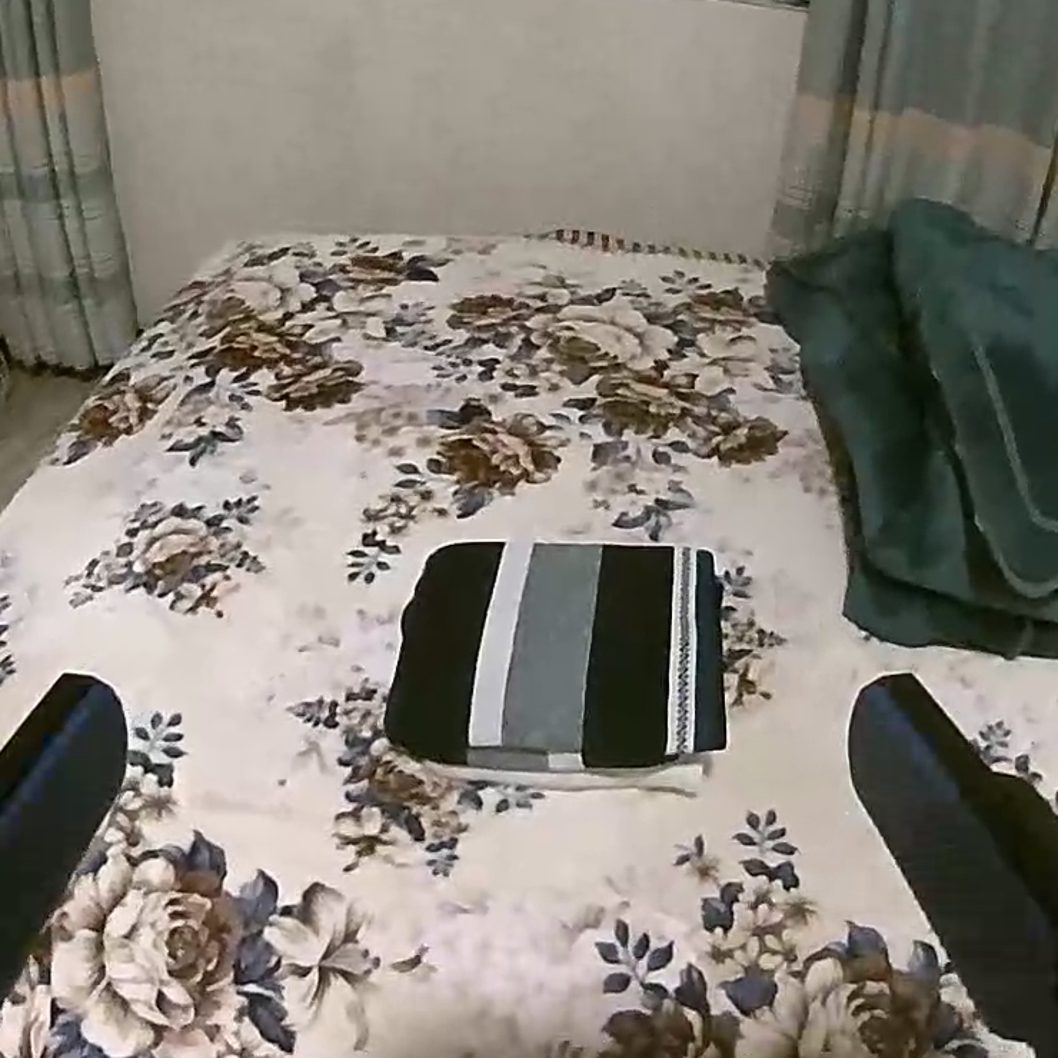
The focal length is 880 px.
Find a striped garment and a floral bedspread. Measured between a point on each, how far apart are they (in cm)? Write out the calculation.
Striped garment: at (545, 662), depth ≈ 73.2 cm
Floral bedspread: at (346, 1024), depth ≈ 54.5 cm
Gap in the image plane ≈ 29.7 cm
Depth gap = 73.2 − 54.5 = 18.7 cm
Straight-line distance = √(gap in the image plane² + depth gap²) = √(29.7² + 18.7²) = 35.1 cm
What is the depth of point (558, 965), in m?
0.595
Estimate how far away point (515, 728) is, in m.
0.700
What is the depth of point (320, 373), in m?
1.255
